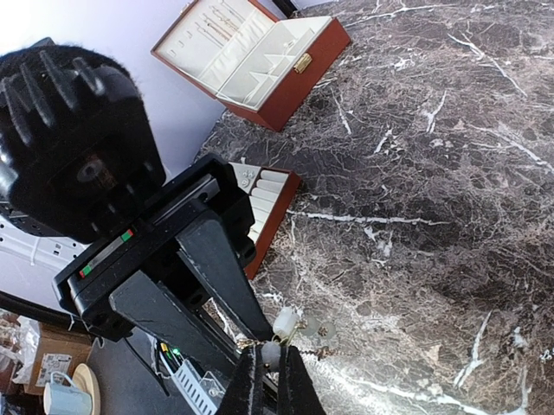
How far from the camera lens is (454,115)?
29.2cm

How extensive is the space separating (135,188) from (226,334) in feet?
1.120

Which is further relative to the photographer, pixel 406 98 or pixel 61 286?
pixel 406 98

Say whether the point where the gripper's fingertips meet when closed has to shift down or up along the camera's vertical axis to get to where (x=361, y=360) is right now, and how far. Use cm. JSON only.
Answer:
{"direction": "down", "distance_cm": 9.7}

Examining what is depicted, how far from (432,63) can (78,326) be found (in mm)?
897

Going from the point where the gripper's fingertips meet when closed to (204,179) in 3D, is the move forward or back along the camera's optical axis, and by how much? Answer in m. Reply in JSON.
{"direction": "forward", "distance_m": 0.037}

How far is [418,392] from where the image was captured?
0.206 meters

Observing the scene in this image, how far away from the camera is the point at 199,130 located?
67.6cm

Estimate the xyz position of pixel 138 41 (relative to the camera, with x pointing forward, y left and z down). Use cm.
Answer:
(53.0, 28.4, -36.2)

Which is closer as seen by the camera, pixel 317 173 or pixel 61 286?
pixel 61 286

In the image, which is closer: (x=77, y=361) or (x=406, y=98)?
(x=406, y=98)

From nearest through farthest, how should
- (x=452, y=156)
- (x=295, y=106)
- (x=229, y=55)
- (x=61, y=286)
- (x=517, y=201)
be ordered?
(x=61, y=286) < (x=517, y=201) < (x=452, y=156) < (x=295, y=106) < (x=229, y=55)

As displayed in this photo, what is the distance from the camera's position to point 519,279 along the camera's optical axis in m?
0.189

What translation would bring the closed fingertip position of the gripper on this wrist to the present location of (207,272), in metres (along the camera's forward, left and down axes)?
(0.012, 0.023, -0.028)

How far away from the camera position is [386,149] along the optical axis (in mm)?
339

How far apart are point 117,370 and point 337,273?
0.518 m

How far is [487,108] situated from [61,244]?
582mm

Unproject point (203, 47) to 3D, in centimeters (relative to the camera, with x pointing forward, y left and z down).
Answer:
(54.4, 13.5, -33.2)

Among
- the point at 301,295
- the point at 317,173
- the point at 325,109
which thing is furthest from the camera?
the point at 325,109

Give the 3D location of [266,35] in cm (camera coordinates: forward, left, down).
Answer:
(56.2, 0.6, -36.8)

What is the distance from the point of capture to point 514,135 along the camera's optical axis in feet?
0.767

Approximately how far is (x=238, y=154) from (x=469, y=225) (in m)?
0.404

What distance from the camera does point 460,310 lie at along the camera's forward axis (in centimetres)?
21.5

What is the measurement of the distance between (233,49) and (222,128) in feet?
0.572

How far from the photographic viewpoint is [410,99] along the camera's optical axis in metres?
0.342

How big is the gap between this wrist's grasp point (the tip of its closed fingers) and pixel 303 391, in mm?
30

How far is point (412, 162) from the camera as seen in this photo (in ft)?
1.011
